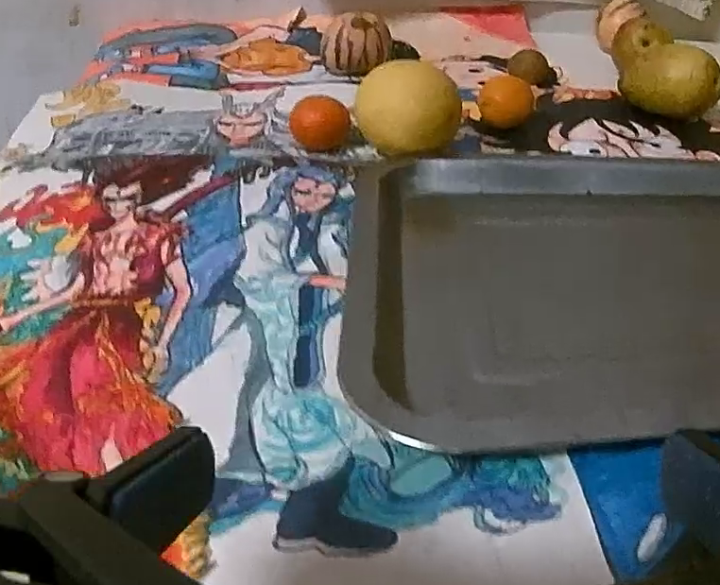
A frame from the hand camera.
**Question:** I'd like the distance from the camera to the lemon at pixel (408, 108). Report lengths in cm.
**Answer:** 35.4 cm

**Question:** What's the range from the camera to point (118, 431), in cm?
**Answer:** 22.4 cm

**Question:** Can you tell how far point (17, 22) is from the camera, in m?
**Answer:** 0.553 m

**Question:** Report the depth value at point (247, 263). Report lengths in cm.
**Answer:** 30.5 cm

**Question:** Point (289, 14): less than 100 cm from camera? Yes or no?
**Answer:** yes

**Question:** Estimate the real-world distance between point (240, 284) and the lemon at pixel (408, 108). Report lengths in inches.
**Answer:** 5.3 in

